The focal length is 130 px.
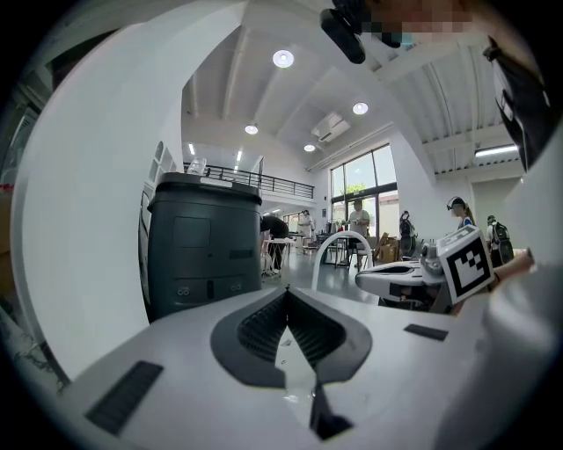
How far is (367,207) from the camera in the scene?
469.0 centimetres

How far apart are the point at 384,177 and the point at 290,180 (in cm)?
412.4

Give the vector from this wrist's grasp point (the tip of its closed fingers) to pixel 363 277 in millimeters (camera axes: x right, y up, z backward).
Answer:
(116, -32, -72)

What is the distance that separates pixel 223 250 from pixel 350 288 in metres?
2.07

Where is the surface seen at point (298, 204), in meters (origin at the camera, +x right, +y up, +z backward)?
(0.734, 0.954, -6.698)

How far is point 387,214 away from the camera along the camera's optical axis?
12.809ft

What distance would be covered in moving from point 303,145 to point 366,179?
11.026ft

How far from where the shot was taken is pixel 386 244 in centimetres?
342.0

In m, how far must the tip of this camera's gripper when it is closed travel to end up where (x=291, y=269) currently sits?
2.92

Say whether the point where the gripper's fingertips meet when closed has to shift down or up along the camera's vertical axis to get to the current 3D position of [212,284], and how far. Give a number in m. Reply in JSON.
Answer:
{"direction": "down", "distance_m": 0.214}

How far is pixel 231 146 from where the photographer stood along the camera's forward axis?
4919 mm

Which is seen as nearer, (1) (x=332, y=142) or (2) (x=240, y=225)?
(2) (x=240, y=225)

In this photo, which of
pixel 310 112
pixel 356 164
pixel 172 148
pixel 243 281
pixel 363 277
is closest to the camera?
pixel 363 277

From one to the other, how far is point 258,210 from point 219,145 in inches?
222.32

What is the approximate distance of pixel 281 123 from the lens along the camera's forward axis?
15.710 feet

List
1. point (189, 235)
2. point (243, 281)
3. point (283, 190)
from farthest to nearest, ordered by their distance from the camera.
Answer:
point (283, 190) > point (243, 281) > point (189, 235)

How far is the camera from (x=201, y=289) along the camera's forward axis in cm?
47.6

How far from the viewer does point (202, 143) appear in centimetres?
437.2

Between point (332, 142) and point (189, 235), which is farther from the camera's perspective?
point (332, 142)

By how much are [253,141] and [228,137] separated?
1.11 metres

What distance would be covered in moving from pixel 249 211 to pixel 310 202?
6.61m

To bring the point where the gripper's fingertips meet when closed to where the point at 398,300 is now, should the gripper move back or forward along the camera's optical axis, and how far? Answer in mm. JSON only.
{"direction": "forward", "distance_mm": 21}

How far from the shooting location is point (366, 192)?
4.61 m

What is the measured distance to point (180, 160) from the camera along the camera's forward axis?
2.28 metres

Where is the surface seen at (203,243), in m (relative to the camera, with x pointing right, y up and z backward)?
(-0.336, -0.088, -0.501)

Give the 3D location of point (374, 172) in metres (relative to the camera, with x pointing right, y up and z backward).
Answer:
(3.397, 1.905, -4.285)

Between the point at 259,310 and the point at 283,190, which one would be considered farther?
the point at 283,190
